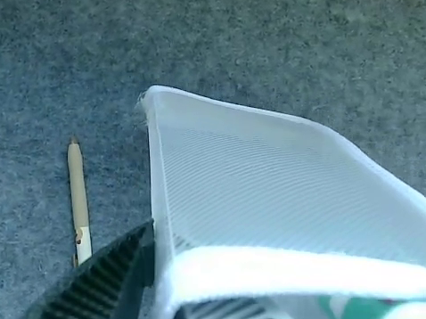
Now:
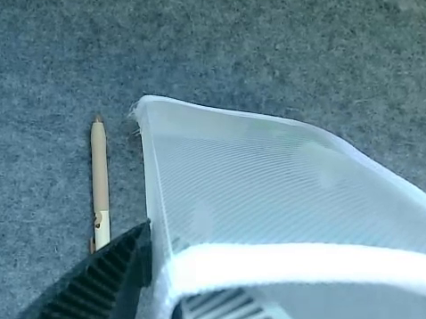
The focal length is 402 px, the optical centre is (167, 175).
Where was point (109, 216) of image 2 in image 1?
[89, 231]
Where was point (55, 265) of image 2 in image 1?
[40, 282]
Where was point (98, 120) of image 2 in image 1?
[74, 142]
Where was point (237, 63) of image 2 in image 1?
[201, 80]
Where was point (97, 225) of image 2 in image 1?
[78, 242]
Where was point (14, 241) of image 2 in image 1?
[0, 263]
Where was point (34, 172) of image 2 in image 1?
[16, 195]
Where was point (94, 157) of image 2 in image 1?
[71, 177]
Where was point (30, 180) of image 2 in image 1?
[13, 202]
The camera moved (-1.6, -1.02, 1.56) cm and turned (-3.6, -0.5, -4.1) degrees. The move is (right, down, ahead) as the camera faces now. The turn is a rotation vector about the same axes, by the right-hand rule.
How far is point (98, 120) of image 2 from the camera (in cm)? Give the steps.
In image 1: (74, 142)
Lens distortion: small
Corrected for the turn = (74, 142) rotated by (3.6, 0.5, 4.1) degrees = (81, 110)
Parallax in x = 81 - 98 = -17 px
Pixels from centre = 81 - 167 = -86 px
Depth = (focal length × move right - pixels from centre × move ahead) / parallax = (402 × (-1.6) - (-86) × 1.56) / (-17) = (-643.2 - (-134.16)) / (-17) = -509.04 / (-17) = 29.9 cm
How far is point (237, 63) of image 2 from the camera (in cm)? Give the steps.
In image 1: (201, 80)
Lens distortion: small
Corrected for the turn = (201, 80) rotated by (3.6, 0.5, 4.1) degrees = (213, 56)
Parallax in x = 213 - 237 = -24 px
Pixels from centre = 213 - 167 = 46 px
Depth = (focal length × move right - pixels from centre × move ahead) / parallax = (402 × (-1.6) - 46 × 1.56) / (-24) = (-643.2 - 71.76) / (-24) = -714.96 / (-24) = 29.8 cm
